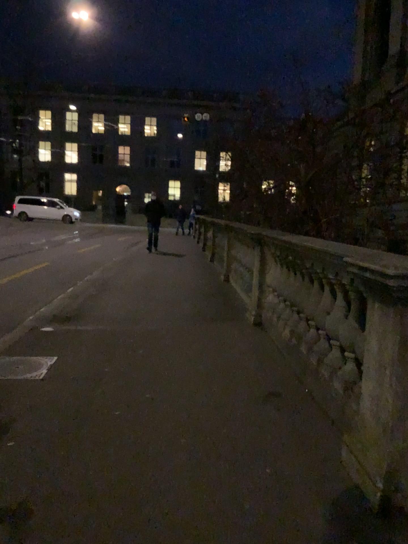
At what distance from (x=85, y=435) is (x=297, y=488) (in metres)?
1.21

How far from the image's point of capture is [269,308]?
4.81 meters

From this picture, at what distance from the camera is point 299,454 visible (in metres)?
2.40

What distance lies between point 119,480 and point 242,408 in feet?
3.43

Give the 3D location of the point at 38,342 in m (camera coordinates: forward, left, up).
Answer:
(4.29, 1.55, -0.72)

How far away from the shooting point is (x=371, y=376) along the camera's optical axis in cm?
211

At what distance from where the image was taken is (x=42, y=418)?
2.79m

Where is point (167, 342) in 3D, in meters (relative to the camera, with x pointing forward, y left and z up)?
(4.39, 0.34, -0.73)

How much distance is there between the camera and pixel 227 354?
13.3ft

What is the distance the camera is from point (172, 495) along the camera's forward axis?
2072 mm

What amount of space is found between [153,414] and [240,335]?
1.89 metres

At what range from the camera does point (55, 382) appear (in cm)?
336

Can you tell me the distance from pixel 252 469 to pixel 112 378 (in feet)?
4.99

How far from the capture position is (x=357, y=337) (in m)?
2.75

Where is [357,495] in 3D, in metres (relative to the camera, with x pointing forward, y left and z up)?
(2.05, -0.69, -1.03)

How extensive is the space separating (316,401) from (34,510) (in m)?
1.84

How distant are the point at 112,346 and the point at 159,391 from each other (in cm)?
114

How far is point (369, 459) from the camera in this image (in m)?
2.02
